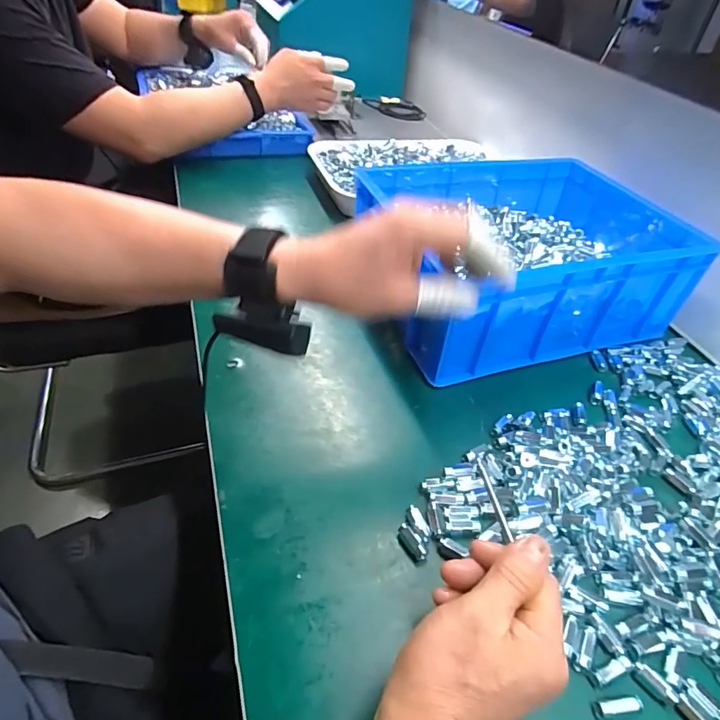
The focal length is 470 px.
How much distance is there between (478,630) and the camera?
229 millimetres

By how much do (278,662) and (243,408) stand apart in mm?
220

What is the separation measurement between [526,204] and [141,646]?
69.7cm

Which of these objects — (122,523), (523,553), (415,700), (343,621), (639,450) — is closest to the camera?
(415,700)

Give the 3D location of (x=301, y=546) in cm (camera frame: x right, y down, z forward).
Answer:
(-4.2, 13.9, 34.4)

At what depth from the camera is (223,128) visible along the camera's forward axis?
82.4 cm

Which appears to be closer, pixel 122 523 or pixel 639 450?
pixel 639 450

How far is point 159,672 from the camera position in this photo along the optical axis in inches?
16.34

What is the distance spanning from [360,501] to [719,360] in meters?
0.463

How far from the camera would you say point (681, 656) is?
294 millimetres

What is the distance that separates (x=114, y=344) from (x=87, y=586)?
2.413 ft

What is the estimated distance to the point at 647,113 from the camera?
2.039 ft

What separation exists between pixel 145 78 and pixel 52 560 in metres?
1.024

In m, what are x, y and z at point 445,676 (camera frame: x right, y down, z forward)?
(0.042, 0.156, 0.221)

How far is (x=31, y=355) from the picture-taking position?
3.258 feet

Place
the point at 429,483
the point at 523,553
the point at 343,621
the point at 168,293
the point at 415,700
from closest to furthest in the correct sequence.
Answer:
1. the point at 415,700
2. the point at 523,553
3. the point at 343,621
4. the point at 168,293
5. the point at 429,483

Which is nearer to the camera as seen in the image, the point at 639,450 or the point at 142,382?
the point at 639,450

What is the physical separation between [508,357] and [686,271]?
21.7cm

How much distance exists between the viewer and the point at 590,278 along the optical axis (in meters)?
0.448

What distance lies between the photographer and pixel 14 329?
96.9cm

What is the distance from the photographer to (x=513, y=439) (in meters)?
0.418

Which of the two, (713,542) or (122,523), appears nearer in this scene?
(713,542)

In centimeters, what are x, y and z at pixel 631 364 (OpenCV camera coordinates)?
(30.8, 0.6, 51.2)
